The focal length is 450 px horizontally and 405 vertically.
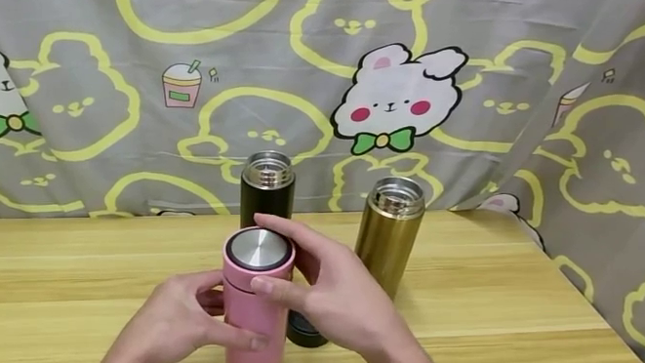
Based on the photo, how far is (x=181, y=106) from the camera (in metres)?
0.63

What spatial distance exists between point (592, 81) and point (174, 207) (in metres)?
0.62

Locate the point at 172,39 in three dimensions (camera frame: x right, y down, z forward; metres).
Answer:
(-0.197, -0.209, 0.573)

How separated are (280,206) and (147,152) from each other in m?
0.27

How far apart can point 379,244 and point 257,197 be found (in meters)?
0.15

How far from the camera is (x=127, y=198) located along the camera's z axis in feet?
2.31

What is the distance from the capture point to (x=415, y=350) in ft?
1.09

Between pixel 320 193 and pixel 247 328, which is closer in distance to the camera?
pixel 247 328

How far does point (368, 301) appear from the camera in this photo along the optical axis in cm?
33.5

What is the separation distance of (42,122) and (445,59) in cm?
56.9

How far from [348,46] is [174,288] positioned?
1.380 feet

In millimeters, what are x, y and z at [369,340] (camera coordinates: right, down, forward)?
(32, 122, 327)

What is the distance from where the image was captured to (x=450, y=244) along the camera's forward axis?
0.75 m

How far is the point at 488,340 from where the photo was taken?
23.56 inches

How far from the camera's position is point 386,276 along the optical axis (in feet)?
1.89

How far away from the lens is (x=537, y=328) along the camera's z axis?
62.2 cm

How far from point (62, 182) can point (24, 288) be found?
0.612 ft

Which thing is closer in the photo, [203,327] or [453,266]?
[203,327]

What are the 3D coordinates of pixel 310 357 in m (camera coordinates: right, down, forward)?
(-0.015, 0.229, 0.546)

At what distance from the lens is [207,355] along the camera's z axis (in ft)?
1.71
